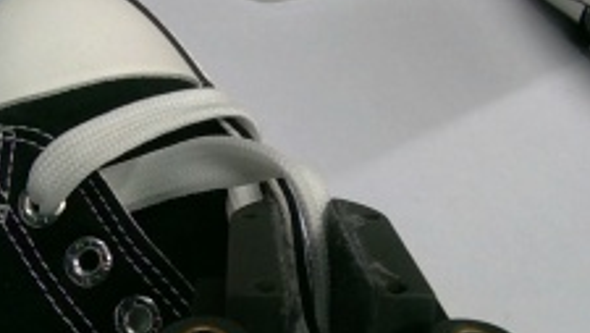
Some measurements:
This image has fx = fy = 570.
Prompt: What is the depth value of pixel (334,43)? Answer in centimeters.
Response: 26.1 cm.

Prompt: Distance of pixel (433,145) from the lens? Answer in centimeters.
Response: 25.0 cm.

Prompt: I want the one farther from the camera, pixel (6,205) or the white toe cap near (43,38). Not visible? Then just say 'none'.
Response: The white toe cap near (43,38).

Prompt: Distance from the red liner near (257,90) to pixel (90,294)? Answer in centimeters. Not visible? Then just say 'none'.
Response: none

